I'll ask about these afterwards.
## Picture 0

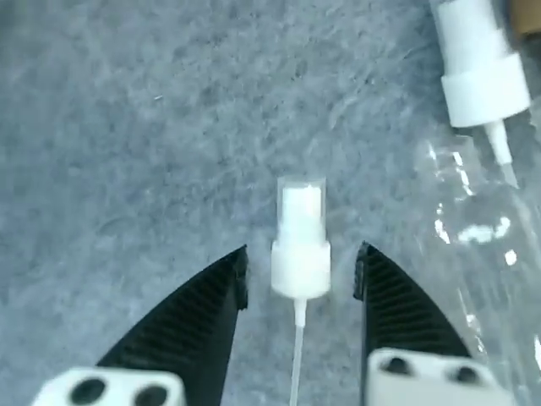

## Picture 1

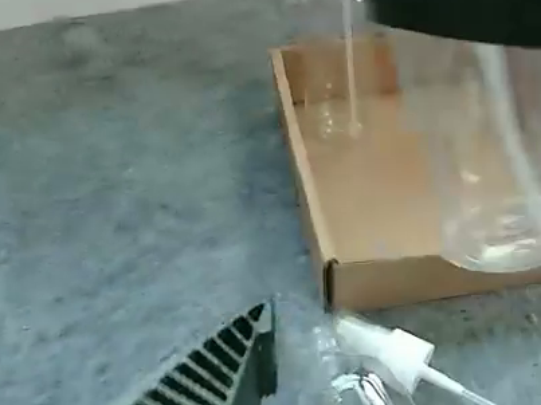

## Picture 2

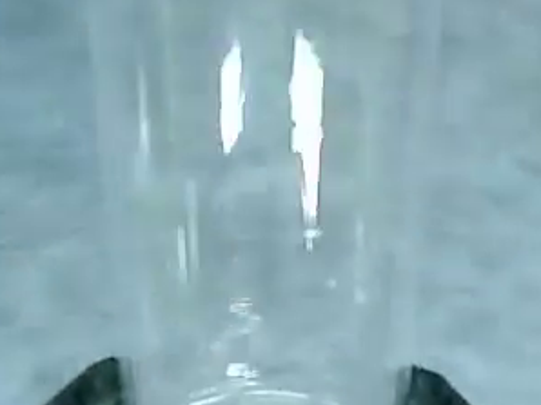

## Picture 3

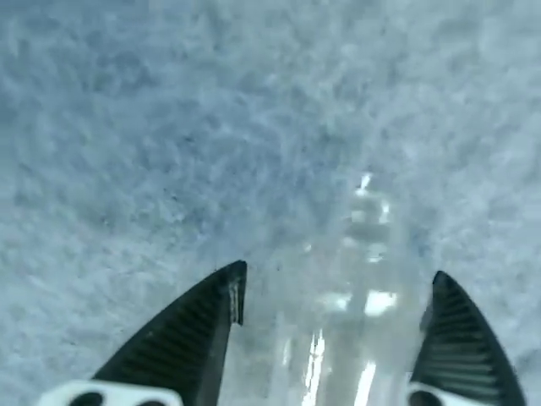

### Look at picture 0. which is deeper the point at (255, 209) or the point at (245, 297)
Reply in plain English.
When the point at (255, 209) and the point at (245, 297) are compared by camera distance, the farther is the point at (255, 209).

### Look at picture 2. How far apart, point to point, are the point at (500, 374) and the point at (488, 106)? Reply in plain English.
Measured in 3D, the distance from the point at (500, 374) to the point at (488, 106) is 7.1 centimeters.

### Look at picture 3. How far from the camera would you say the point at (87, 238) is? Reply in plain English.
The point at (87, 238) appears at a camera distance of 12.3 centimeters.

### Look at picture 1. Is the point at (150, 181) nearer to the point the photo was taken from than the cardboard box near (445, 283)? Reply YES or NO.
NO

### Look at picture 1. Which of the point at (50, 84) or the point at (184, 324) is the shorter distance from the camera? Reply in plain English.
From the camera's viewpoint, the closer of the point at (50, 84) and the point at (184, 324) is the point at (184, 324).

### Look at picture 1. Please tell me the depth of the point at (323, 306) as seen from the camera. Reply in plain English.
The photo places the point at (323, 306) at a depth of 27.0 centimeters.

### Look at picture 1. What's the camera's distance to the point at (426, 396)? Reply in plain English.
The z-distance from the camera to the point at (426, 396) is 24.0 centimeters.

